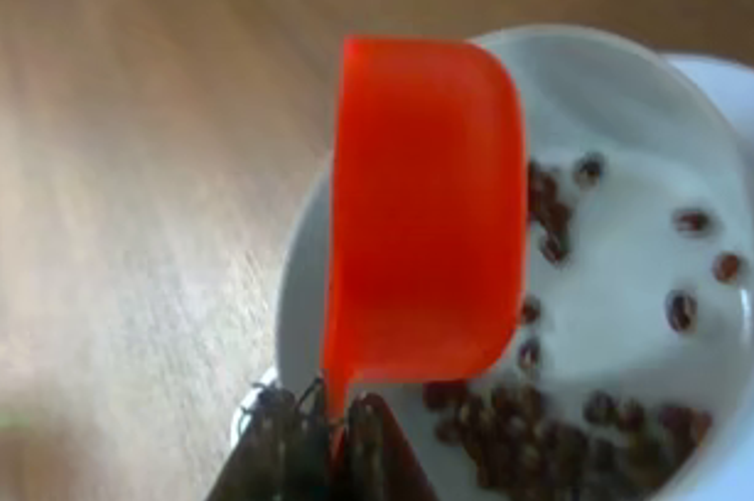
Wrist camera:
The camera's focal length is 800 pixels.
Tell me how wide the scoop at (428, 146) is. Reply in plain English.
The scoop at (428, 146) is roughly 0.023 meters across.

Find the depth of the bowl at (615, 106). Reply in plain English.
The depth at the bowl at (615, 106) is 0.190 meters.

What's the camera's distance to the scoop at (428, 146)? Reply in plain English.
In this image, the depth of the scoop at (428, 146) is roughly 0.096 meters.

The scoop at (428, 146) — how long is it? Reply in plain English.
A ruler laid along the scoop at (428, 146) would read about 0.043 meters.

